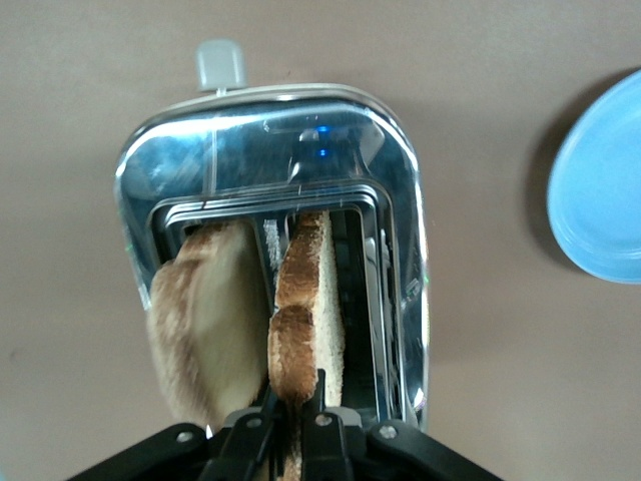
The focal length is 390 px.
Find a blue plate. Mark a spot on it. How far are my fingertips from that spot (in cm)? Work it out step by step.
Where the fingertips would meet: pixel (299, 391), depth ≈ 16.4 cm
Blue plate: pixel (595, 179), depth ≈ 35.0 cm
Forward = object depth − fingertip depth = 35.0 − 16.4 = 18.6 cm
Right of the fingertips ≈ 25.8 cm
Down from the fingertips ≈ -12.1 cm
Distance = √(forward² + right² + down²) = √(18.6² + 25.8² + (-12.1)²) = 34.0 cm
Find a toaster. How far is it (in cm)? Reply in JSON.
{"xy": [261, 155], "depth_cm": 17.4}
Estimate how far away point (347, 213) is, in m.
0.191
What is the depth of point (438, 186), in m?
0.363
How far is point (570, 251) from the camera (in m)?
0.362
